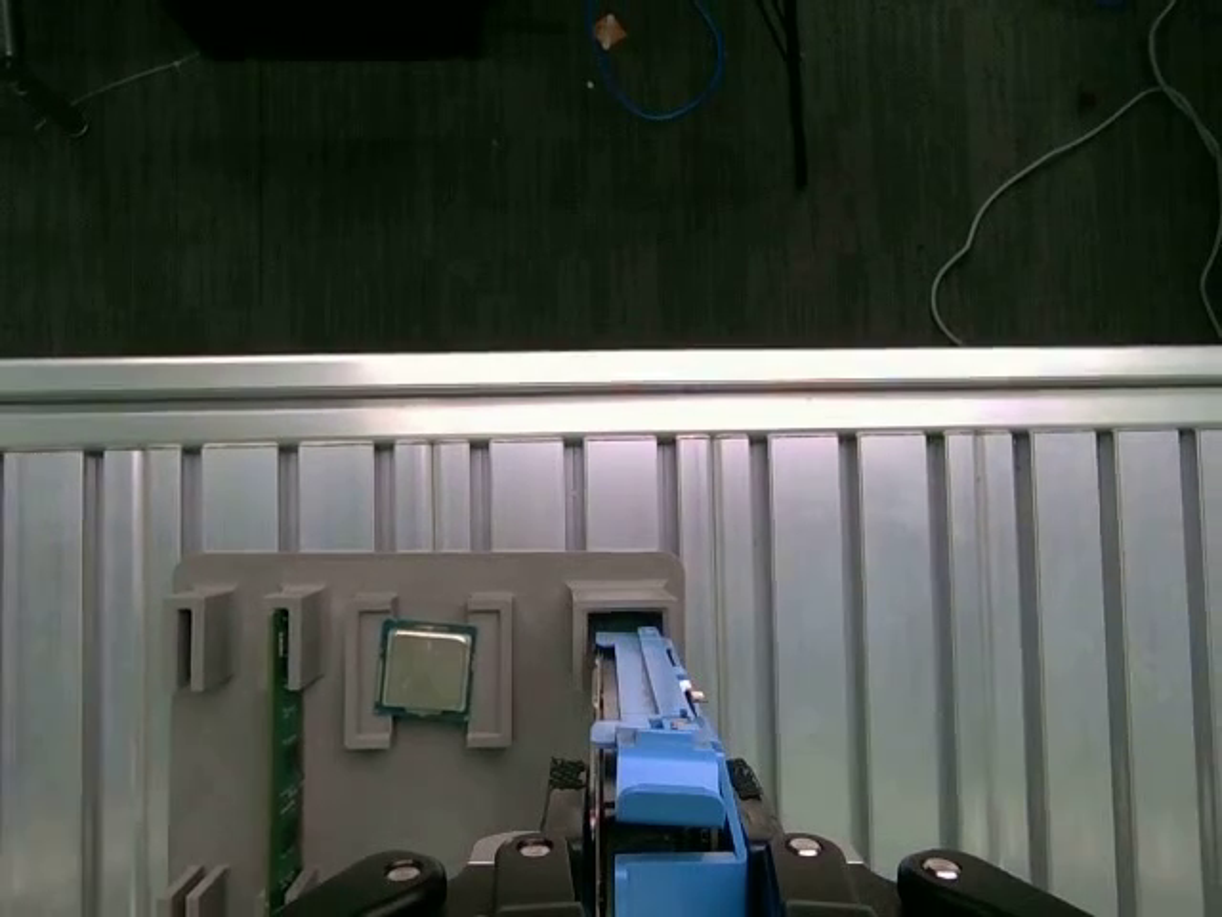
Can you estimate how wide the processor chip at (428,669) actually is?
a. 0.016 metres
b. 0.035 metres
b
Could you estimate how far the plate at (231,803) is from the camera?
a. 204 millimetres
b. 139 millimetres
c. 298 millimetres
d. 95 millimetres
c
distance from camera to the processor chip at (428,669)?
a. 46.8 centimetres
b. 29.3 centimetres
b
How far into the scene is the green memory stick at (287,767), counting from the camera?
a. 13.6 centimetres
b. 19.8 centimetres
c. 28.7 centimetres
c
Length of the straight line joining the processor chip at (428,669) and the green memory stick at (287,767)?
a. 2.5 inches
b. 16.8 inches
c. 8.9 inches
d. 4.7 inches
a
